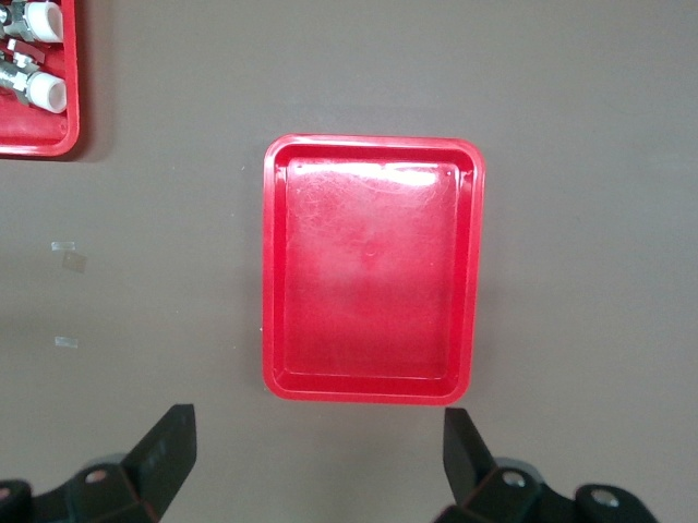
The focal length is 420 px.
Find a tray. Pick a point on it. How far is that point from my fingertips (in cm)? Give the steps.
Where the fingertips would meet: pixel (323, 416), depth ≈ 16.4 cm
Tray: pixel (374, 217), depth ≈ 53.8 cm
Ahead = object depth - fingertip depth = 53.8 - 16.4 = 37.4 cm
Right of the fingertips ≈ 4.0 cm
Down from the fingertips ≈ -11.8 cm
Distance = √(ahead² + right² + down²) = √(37.4² + 4.0² + (-11.8)²) = 39.4 cm
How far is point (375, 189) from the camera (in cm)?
53.3
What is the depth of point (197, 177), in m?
0.54
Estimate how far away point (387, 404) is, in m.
0.57
